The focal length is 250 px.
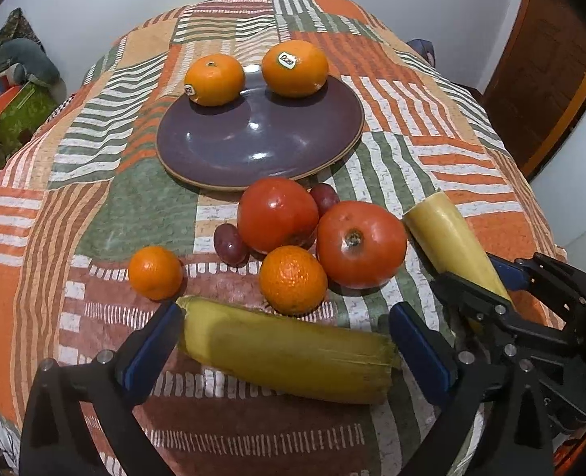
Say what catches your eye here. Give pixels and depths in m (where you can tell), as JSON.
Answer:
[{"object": "wooden door", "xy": [548, 63]}, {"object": "purple plate", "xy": [246, 147], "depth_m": 0.197}]

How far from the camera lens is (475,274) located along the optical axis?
4.63 inches

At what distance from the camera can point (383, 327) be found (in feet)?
0.408

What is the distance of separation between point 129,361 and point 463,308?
15.9 centimetres

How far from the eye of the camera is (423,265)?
0.149 metres

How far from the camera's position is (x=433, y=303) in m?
0.134

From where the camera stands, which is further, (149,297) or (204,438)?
(149,297)

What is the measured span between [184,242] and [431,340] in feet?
0.504

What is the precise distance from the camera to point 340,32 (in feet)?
1.062

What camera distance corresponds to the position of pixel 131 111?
0.812 feet

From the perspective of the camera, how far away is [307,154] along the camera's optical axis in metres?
0.187

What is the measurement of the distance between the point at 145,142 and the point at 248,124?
10.7cm

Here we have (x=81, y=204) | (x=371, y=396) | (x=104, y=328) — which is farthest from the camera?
(x=81, y=204)

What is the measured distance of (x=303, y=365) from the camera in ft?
0.315

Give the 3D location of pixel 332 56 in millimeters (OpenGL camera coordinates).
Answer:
(58, 260, -282)

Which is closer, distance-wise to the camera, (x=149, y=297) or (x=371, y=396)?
(x=371, y=396)

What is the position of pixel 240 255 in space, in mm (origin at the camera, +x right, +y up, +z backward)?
(-32, -11, -146)

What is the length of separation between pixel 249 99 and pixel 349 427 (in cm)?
28.6
